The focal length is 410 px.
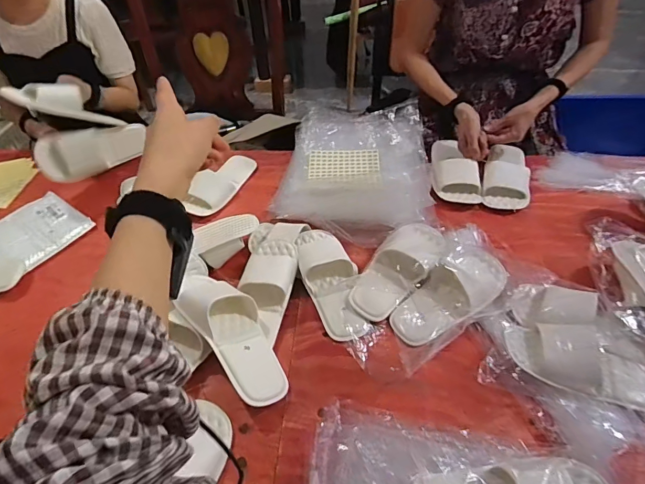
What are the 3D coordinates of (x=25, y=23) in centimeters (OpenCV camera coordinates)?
(-78.6, -57.8, 101.9)

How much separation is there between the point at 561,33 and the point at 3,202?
55.44 inches

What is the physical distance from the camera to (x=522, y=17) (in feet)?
3.05

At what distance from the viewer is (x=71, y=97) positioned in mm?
870

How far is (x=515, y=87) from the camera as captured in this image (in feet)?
3.39

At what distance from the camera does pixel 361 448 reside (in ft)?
1.87

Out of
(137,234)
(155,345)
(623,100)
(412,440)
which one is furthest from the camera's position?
(623,100)

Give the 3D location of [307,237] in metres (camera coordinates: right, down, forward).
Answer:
(-0.032, -0.010, 0.821)

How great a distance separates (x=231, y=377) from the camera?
1.977 ft

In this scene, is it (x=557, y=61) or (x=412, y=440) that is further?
(x=557, y=61)

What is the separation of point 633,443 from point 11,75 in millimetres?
1549

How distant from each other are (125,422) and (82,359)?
0.04 meters

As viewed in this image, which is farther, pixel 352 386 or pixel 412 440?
pixel 352 386

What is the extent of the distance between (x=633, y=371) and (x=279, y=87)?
3.596ft

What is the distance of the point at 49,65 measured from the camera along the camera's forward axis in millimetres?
1053

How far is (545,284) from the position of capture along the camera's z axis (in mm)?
729

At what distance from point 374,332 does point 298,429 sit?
0.20 meters

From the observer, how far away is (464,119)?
37.43 inches

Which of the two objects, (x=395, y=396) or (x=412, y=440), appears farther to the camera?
(x=395, y=396)

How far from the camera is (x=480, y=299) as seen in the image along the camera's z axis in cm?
66.1

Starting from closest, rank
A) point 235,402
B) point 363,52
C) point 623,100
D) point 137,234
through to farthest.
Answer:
1. point 137,234
2. point 235,402
3. point 623,100
4. point 363,52

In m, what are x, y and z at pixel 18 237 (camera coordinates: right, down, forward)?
(-0.678, -0.009, 0.855)

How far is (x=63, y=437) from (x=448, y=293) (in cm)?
65.1
